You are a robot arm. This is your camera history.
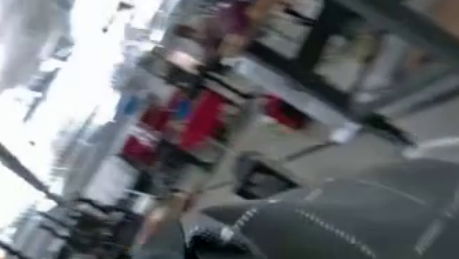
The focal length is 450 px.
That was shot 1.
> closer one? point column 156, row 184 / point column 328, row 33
point column 328, row 33
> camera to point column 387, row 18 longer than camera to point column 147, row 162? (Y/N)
N
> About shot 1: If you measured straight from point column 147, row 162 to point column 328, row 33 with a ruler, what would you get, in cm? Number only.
250
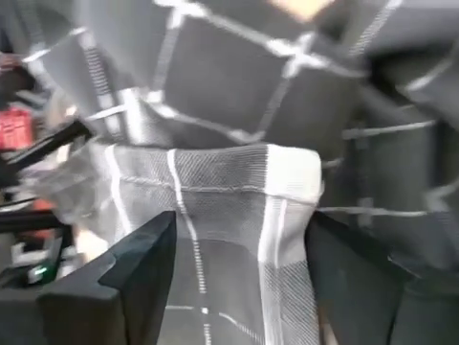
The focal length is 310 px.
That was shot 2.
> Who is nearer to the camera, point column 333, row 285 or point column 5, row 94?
point column 333, row 285
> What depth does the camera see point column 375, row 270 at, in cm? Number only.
7
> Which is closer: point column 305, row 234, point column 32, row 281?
point column 305, row 234
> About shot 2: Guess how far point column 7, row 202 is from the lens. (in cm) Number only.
51
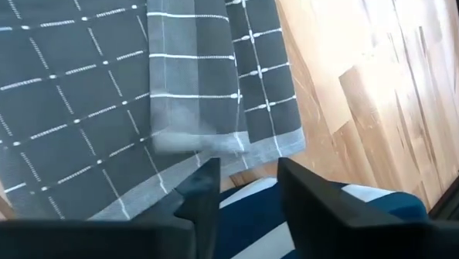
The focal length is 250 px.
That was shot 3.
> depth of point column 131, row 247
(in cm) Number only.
3
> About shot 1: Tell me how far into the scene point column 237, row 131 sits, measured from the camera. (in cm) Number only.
431
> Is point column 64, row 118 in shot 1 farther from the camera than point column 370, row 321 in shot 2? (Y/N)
Y
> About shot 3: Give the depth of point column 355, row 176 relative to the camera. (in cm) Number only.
31
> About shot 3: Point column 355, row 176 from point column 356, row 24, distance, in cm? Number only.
18
